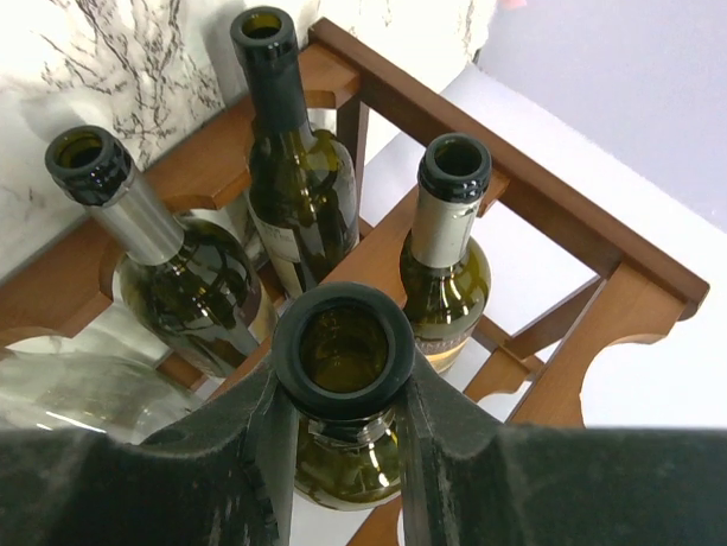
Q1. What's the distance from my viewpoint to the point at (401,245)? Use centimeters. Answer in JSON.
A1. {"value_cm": 24.2}

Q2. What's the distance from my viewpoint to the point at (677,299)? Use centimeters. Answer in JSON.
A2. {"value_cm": 23.4}

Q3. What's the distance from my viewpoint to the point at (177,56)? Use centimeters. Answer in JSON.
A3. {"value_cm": 22.0}

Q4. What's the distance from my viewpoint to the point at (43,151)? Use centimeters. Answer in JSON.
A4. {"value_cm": 19.7}

